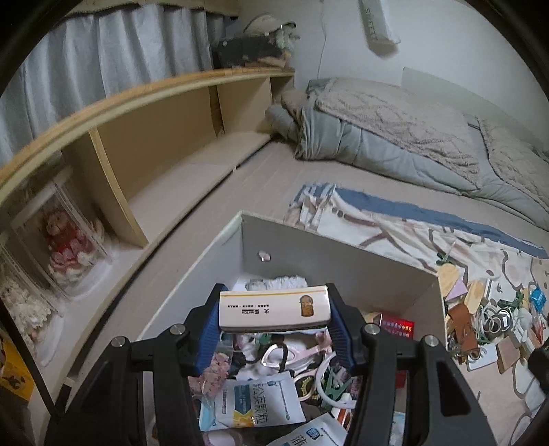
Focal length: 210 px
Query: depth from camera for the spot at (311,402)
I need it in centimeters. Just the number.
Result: 17.0
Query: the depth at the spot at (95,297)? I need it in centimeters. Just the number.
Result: 27.3
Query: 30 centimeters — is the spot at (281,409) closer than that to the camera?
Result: yes
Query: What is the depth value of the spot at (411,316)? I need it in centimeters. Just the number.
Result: 22.0
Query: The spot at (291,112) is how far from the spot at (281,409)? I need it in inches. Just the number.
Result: 31.5
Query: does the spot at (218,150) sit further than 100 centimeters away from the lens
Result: no
